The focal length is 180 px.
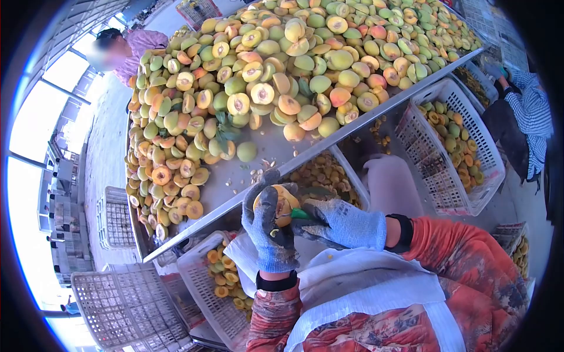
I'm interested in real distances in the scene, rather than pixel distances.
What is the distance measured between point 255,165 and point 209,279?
0.692 m

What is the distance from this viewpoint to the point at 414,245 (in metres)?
0.195

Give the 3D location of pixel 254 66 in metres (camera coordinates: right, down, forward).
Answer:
(-0.082, -0.313, 0.415)

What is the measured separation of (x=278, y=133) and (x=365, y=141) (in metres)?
0.557

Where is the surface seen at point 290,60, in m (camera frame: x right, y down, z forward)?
(0.021, -0.375, 0.474)

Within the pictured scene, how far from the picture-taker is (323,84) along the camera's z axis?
1.423 ft

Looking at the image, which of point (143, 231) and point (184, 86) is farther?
point (143, 231)

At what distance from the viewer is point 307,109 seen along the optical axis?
1.455ft

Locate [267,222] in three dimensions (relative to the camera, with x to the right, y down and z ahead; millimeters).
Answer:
(-21, 55, 231)

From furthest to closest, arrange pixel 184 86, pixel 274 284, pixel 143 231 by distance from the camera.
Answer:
pixel 143 231 > pixel 184 86 > pixel 274 284

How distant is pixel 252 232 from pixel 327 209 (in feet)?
0.358

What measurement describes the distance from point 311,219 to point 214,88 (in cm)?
49.4

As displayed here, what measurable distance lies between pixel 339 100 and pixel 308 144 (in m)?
0.147

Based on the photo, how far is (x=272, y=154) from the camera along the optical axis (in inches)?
19.76

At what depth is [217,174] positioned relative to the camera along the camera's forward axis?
1.796 feet

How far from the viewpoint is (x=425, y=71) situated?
35.7 centimetres

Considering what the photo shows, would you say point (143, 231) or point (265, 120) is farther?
point (143, 231)

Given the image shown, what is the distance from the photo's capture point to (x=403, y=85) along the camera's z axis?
0.413 meters

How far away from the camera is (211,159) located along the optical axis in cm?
53.5

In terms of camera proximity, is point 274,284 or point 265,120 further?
point 265,120

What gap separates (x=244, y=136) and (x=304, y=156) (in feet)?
0.729

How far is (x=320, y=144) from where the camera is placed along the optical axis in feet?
1.376

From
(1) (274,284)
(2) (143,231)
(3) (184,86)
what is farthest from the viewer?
(2) (143,231)
